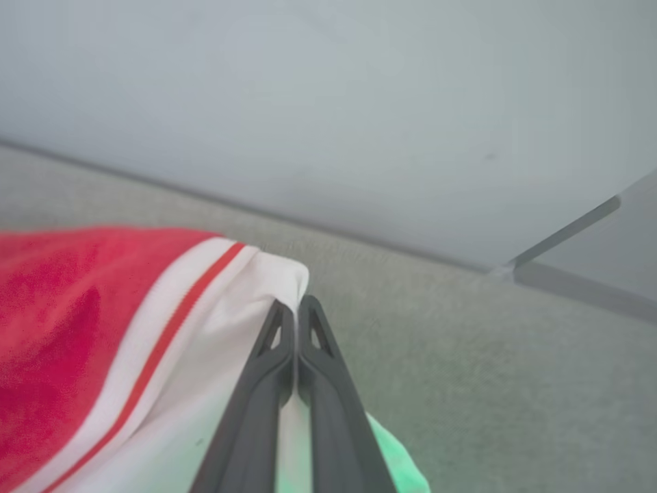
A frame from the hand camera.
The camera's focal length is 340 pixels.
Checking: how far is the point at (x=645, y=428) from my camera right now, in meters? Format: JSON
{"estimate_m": 0.205}
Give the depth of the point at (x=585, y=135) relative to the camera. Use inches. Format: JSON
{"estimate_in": 9.6}
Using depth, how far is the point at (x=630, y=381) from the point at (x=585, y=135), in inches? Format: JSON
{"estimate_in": 6.3}
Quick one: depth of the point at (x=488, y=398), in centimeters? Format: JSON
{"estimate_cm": 18.6}
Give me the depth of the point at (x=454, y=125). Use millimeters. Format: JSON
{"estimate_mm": 247}
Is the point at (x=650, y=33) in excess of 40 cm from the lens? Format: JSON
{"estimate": false}
